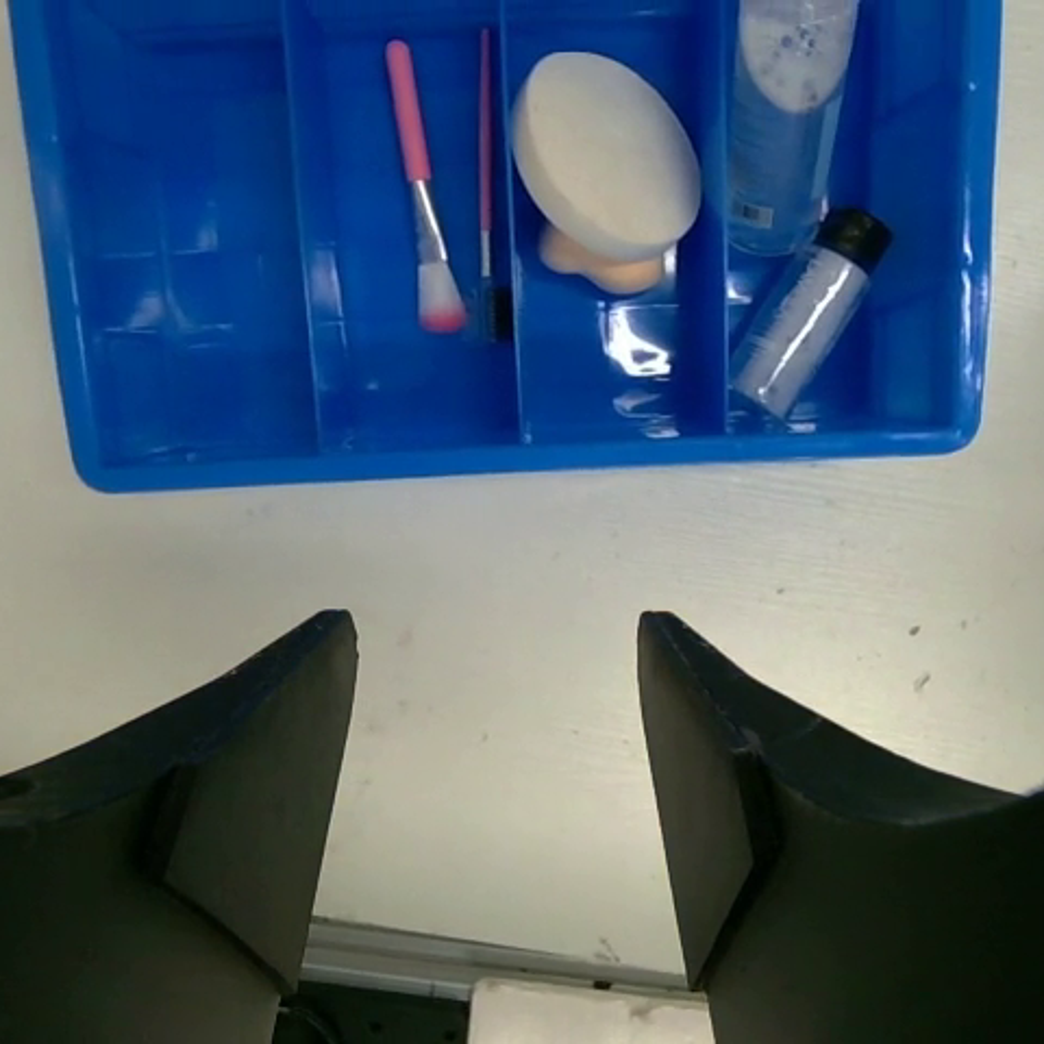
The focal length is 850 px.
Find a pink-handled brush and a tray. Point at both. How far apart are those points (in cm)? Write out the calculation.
Pink-handled brush: at (442, 305), depth ≈ 38.1 cm
Tray: at (225, 205), depth ≈ 38.2 cm
Offset in the image plane ≈ 10.9 cm
Depth offset = 38.2 − 38.1 = 0.1 cm
Distance = √(offset in the image plane² + depth offset²) = √(10.9² + 0.1²) = 10.9 cm
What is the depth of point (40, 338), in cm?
40.0
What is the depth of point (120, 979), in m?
0.069
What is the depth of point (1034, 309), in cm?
39.0
